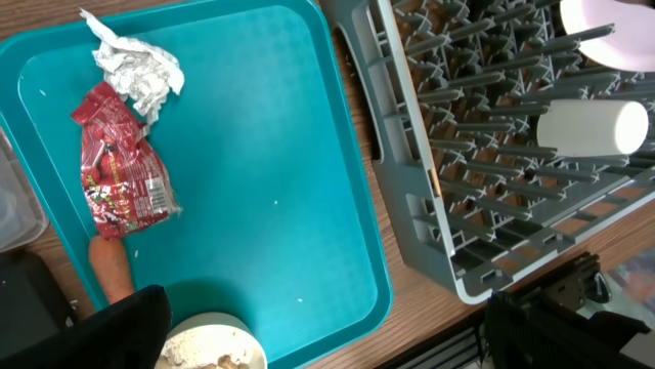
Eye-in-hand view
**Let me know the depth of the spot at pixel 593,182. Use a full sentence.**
The z-distance from the camera to the spot at pixel 593,182 is 41.2 centimetres.

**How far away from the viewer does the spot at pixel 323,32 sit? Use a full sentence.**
The spot at pixel 323,32 sits 34.2 centimetres from the camera.

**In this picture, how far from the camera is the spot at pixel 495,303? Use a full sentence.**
In this image, the depth of the spot at pixel 495,303 is roughly 9.0 centimetres.

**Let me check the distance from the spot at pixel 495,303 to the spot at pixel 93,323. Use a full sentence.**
The distance from the spot at pixel 495,303 to the spot at pixel 93,323 is 9.7 centimetres.

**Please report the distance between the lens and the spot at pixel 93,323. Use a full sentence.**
The estimated depth of the spot at pixel 93,323 from the camera is 6.9 centimetres.

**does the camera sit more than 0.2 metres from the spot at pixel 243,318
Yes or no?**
yes

